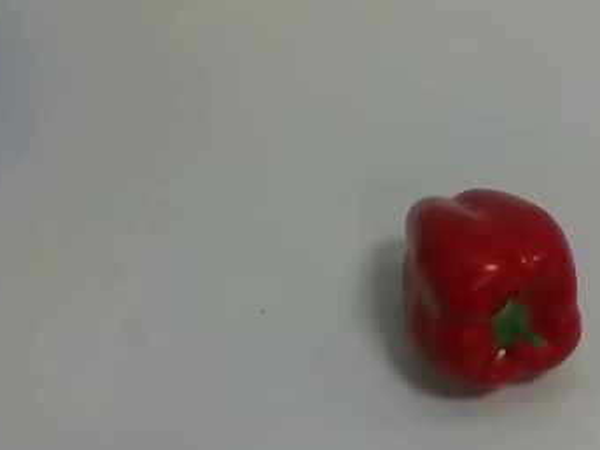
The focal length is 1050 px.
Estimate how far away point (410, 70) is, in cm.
58.9
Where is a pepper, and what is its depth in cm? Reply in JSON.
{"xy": [490, 282], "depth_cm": 42.3}
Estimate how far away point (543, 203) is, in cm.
52.9
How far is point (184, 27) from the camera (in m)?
0.604
